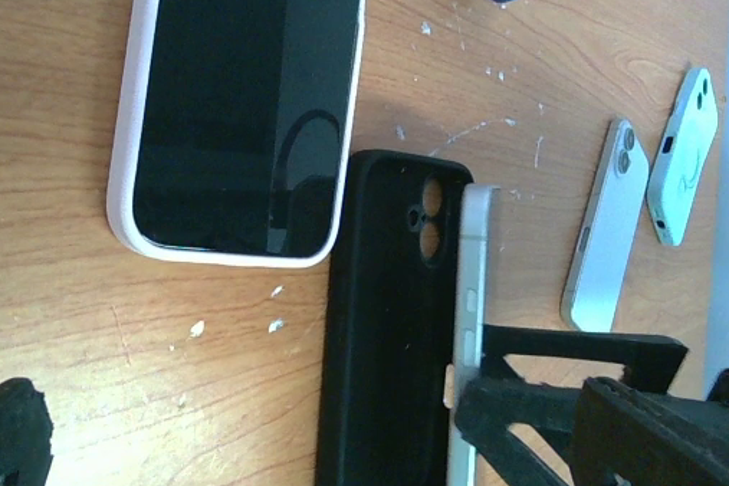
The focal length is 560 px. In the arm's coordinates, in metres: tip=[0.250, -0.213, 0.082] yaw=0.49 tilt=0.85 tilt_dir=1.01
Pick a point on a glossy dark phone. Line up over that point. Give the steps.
Glossy dark phone: at (255, 51)
Spot straight below the gripper: (112, 330)
Offset right in the image ≈ 0.037 m
Offset up in the image ≈ 0.076 m
Image right, in the arm's axes = (cos(yaw), sin(yaw)) = (cos(0.49), sin(0.49)) = (0.882, 0.471)
Image up, in the arm's axes = (-sin(yaw), cos(yaw)) = (-0.471, 0.882)
Move = offset right * image right + offset up * image up = 0.037 * (0.882, 0.471) + 0.076 * (-0.471, 0.882) = (-0.003, 0.084) m
Target = tip + move = (0.250, -0.213) + (-0.003, 0.084) = (0.247, -0.129) m
Length of the move = sqrt((-0.003)^2 + 0.084^2) = 0.084 m
Lined up before moving (within 0.02 m)? 0.084 >= 0.02, so no
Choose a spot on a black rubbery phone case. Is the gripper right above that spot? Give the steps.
Black rubbery phone case: at (383, 429)
Spot straight below the gripper: (112, 330)
Offset right in the image ≈ 0.110 m
Offset up in the image ≈ -0.060 m
Image right, in the arm's axes = (cos(yaw), sin(yaw)) = (cos(0.49), sin(0.49)) = (0.882, 0.471)
Image up, in the arm's axes = (-sin(yaw), cos(yaw)) = (-0.471, 0.882)
Move = offset right * image right + offset up * image up = 0.110 * (0.882, 0.471) + (-0.060) * (-0.471, 0.882) = (0.125, -0.001) m
Target = tip + move = (0.250, -0.213) + (0.125, -0.001) = (0.375, -0.214) m
Length of the move = sqrt(0.125^2 + (-0.001)^2) = 0.125 m
Lined up (within 0.02 m)? 0.125 >= 0.02, so no
